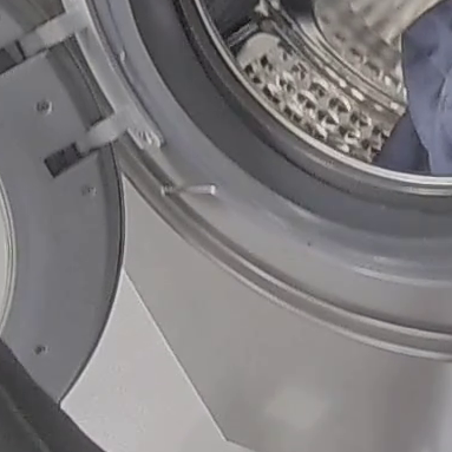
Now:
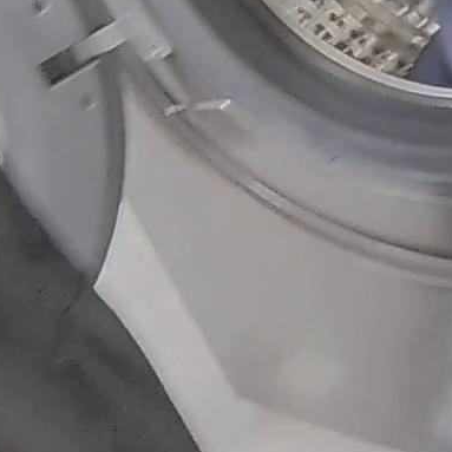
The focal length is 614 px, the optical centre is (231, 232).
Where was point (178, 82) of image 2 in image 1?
[170, 167]
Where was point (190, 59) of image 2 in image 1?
[180, 149]
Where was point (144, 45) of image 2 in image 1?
[139, 135]
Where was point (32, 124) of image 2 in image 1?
[37, 212]
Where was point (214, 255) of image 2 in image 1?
[205, 319]
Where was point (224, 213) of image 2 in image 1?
[215, 283]
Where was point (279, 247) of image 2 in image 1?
[265, 315]
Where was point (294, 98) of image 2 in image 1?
[277, 188]
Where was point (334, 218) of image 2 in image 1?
[314, 292]
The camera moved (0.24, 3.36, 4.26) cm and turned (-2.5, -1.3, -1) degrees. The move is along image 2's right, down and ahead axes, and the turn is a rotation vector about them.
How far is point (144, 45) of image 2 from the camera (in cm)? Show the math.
Match in image 1: (139, 135)
Lens distortion: too large to triangulate
Depth ≈ 39.1 cm
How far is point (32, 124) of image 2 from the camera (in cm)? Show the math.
Match in image 1: (37, 212)
Lens distortion: too large to triangulate
Depth ≈ 36.3 cm
